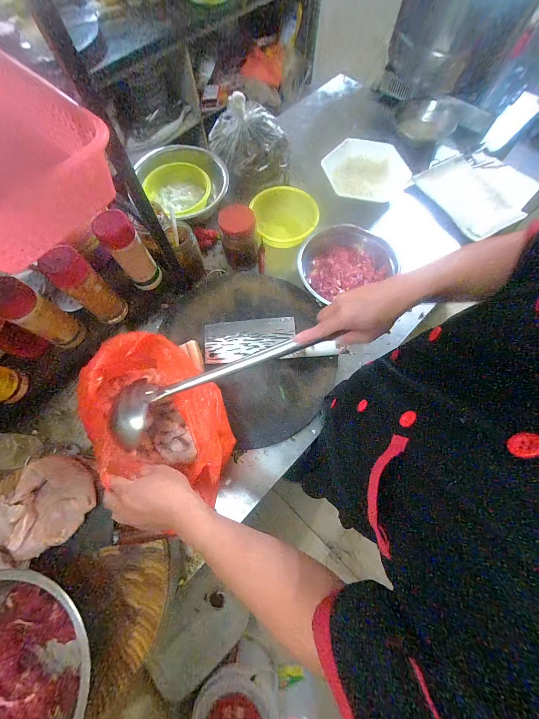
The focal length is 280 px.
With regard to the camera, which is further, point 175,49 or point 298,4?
point 175,49

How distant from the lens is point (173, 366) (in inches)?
19.54

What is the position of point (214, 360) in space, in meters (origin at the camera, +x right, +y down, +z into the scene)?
(-0.120, 0.002, 0.602)

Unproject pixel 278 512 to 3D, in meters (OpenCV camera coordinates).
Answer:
(0.041, 0.658, 1.190)

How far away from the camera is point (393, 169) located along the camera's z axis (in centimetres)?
77.0

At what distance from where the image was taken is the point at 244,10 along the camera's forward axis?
1.046 meters

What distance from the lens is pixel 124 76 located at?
1085 mm

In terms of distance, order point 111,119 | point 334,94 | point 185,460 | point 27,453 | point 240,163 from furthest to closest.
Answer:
point 111,119
point 334,94
point 240,163
point 27,453
point 185,460

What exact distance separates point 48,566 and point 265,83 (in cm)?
194.5

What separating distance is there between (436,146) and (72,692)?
1431 mm

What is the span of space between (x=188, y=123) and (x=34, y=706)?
6.018 ft

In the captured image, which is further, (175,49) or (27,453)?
(175,49)

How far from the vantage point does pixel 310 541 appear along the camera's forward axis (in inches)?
46.08

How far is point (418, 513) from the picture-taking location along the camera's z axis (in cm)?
54.1

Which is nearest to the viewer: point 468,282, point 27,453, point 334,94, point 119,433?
point 468,282

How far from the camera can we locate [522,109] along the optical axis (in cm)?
93.6

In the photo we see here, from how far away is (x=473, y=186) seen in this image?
2.568ft

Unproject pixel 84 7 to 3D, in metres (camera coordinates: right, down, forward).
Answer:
(-0.662, -1.258, 0.987)

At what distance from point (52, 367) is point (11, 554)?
0.321m

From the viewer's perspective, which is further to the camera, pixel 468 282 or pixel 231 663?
pixel 231 663

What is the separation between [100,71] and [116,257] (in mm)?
1122

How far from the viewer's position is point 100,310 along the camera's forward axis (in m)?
0.536

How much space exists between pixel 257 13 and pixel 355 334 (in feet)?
4.593
